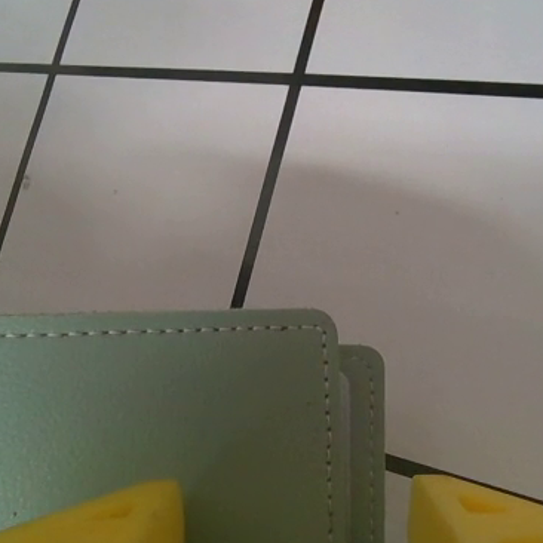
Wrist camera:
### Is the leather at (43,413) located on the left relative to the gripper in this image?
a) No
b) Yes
b

